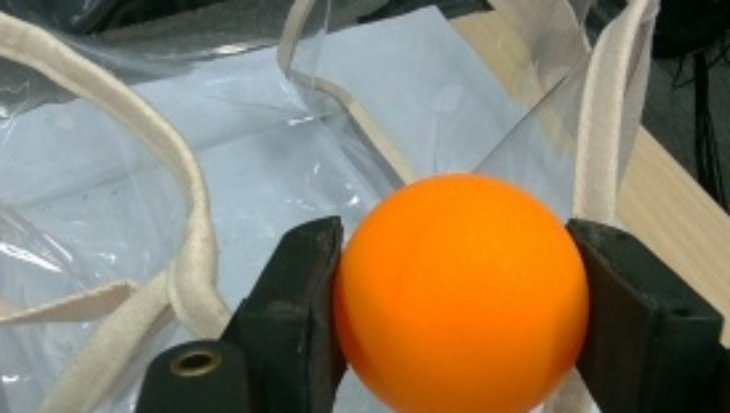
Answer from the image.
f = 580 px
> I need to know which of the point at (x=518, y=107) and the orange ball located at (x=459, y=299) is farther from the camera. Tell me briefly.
Probably the point at (x=518, y=107).
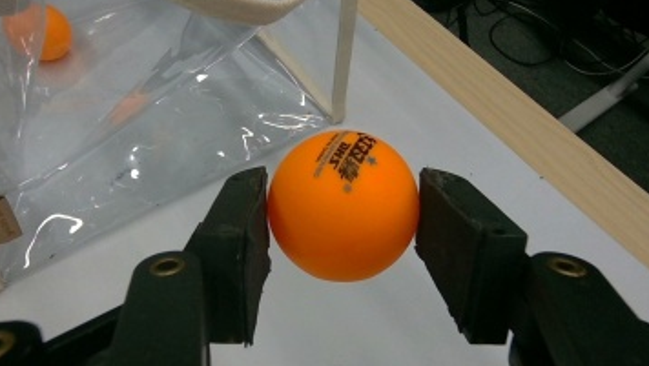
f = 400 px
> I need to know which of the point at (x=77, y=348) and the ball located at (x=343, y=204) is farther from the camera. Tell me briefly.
Probably the ball located at (x=343, y=204).
